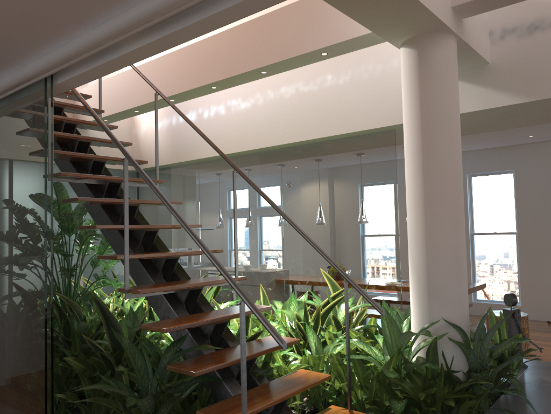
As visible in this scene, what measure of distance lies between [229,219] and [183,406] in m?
2.70

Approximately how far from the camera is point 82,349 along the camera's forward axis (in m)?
3.32

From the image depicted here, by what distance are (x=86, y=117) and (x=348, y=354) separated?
411 cm

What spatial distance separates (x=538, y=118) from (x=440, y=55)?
4.68 feet

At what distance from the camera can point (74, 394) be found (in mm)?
2775

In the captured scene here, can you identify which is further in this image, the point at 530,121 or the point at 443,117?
the point at 530,121

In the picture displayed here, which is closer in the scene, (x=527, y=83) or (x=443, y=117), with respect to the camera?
(x=443, y=117)

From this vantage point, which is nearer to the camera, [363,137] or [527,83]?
[527,83]

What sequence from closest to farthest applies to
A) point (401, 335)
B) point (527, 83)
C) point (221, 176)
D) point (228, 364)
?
point (228, 364) < point (401, 335) < point (527, 83) < point (221, 176)

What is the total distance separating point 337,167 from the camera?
4.25 m

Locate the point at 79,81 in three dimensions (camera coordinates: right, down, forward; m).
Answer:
(-1.03, -0.66, 2.52)

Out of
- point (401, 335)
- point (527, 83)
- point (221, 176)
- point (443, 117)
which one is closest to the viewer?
point (401, 335)

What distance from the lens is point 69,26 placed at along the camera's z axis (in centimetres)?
203

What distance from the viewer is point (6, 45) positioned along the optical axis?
87.0 inches

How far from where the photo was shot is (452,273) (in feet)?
8.79

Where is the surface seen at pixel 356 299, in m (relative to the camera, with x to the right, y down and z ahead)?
(0.70, 0.80, 4.10)

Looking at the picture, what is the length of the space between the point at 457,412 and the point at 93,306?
9.97ft

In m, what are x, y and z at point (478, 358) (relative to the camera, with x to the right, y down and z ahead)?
(1.19, 0.89, 2.80)

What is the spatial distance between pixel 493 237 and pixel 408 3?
20.8 feet

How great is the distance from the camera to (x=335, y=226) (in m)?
4.25

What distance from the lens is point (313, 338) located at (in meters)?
3.07

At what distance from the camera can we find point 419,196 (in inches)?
108

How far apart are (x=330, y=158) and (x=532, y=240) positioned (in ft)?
15.5
